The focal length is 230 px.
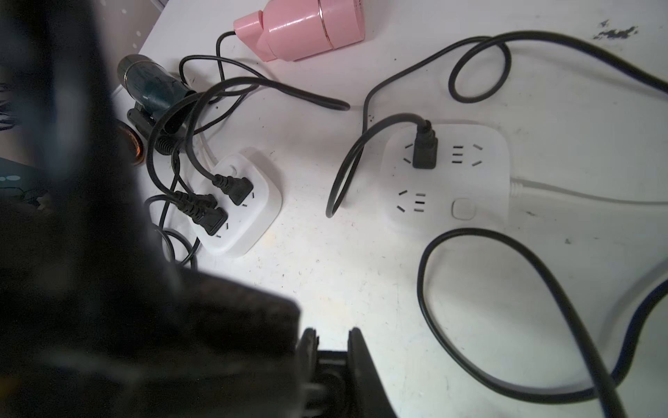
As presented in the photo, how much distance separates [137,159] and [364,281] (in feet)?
1.348

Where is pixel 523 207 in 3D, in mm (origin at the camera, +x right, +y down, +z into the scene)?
(158, 1, 194)

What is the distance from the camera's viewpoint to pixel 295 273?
24.4cm

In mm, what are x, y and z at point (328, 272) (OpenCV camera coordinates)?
(-3, 61, 233)

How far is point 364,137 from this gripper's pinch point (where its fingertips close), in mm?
108

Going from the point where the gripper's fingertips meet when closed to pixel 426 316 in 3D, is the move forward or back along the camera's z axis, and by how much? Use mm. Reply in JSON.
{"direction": "forward", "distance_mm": 97}

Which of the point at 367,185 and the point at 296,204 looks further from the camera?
the point at 296,204

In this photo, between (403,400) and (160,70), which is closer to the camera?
(403,400)

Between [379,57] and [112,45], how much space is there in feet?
2.070

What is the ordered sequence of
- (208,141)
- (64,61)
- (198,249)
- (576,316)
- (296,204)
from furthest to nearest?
(208,141), (198,249), (296,204), (576,316), (64,61)

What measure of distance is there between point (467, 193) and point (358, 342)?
0.149 m

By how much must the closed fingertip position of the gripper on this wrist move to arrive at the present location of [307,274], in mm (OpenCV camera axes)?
(-26, 14, 145)

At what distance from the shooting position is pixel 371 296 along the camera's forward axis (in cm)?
21.4

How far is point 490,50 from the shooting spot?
243mm

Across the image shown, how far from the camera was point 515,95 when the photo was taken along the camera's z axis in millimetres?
222

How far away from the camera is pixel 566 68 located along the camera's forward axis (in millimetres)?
213

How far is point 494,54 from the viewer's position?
0.240 metres

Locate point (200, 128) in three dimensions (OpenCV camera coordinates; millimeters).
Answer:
(-201, -111, 357)

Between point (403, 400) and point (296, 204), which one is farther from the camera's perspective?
point (296, 204)

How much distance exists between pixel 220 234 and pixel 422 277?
206mm

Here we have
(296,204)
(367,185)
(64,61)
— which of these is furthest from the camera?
(296,204)

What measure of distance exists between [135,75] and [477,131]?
0.468m

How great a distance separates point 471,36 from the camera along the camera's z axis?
0.255 meters

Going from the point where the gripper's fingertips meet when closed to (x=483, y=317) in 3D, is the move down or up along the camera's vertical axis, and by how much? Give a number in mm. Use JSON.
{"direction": "down", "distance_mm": 30}

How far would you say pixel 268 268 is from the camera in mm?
256

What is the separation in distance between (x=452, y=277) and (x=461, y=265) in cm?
1.2

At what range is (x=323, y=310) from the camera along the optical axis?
0.224 meters
